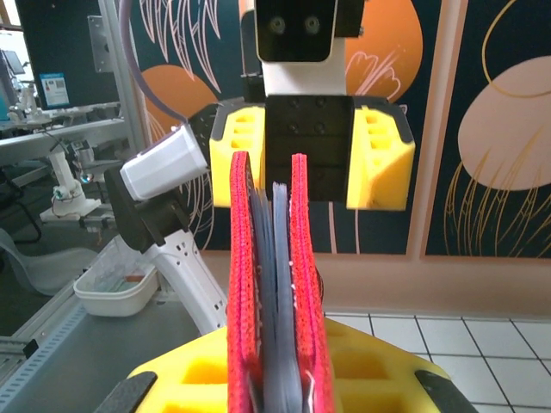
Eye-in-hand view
the grey bench at <77, 344> distance from viewpoint	71.9 centimeters
Euclidean the white tray at <112, 297>–the white tiled table at <448, 335>	72.1 centimeters
measured depth of the white tiled table at <448, 335>	70.2 centimeters
